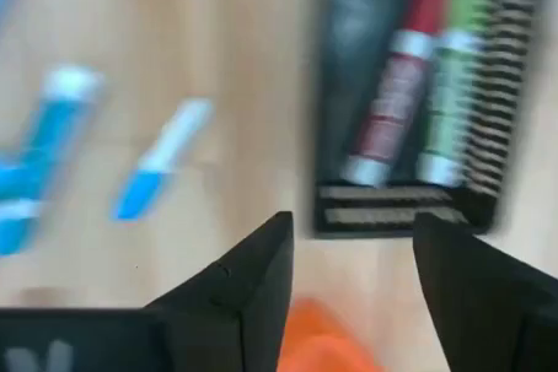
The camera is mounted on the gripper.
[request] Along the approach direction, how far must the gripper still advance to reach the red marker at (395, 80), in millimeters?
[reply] 130 millimeters
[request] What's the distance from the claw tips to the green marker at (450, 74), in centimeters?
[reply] 15.3 centimeters
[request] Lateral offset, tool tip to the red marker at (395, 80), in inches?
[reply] 1.3 inches to the right
